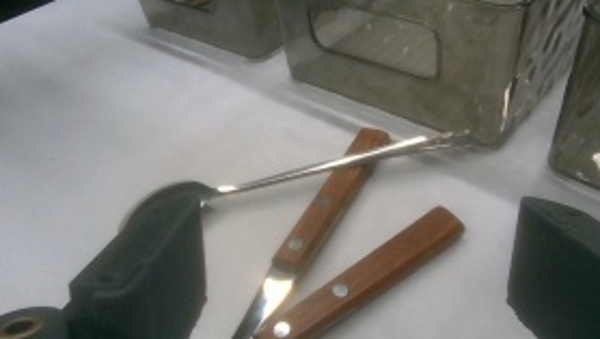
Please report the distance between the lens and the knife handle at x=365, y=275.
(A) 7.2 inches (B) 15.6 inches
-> (A)
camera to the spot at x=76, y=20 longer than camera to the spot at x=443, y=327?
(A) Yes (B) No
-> (A)
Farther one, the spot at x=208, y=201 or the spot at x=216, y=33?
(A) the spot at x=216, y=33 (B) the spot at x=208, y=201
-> (A)
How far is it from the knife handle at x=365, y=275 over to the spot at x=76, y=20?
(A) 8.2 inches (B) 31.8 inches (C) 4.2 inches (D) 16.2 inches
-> (D)
